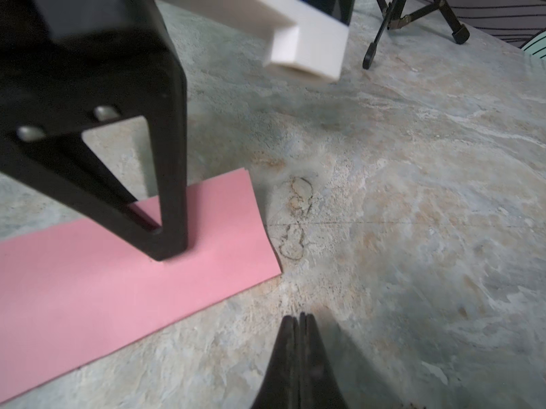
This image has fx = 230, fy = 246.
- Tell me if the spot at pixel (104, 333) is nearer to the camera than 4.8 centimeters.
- No
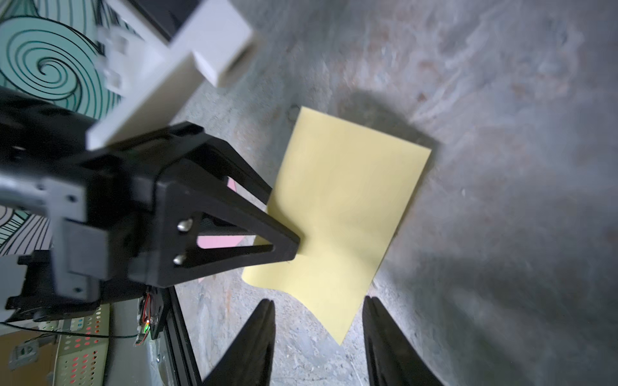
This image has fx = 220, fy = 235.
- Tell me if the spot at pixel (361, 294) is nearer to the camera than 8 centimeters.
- No
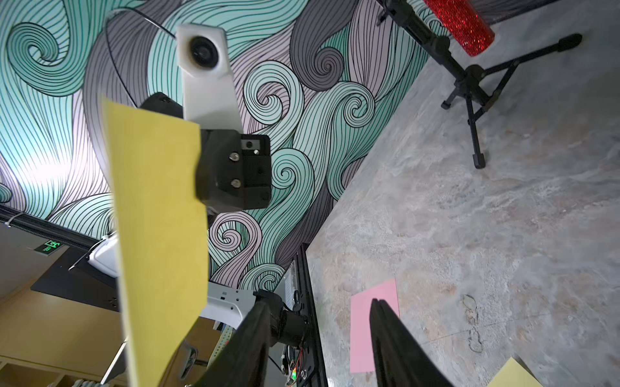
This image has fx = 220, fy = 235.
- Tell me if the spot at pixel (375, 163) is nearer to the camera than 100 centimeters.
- Yes
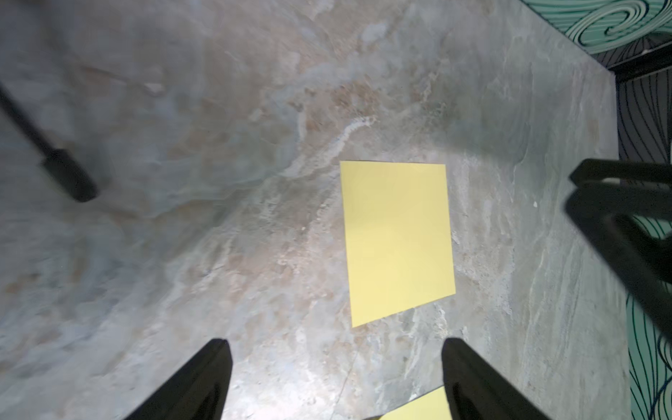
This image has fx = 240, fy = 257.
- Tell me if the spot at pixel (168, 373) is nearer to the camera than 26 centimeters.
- Yes
